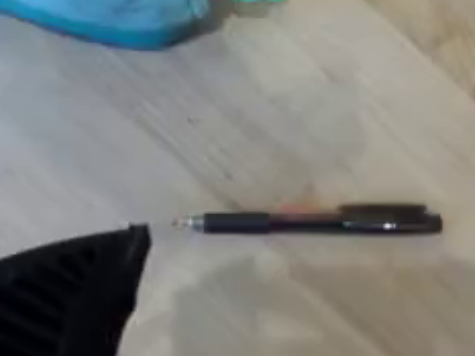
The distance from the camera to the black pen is 0.400 metres.
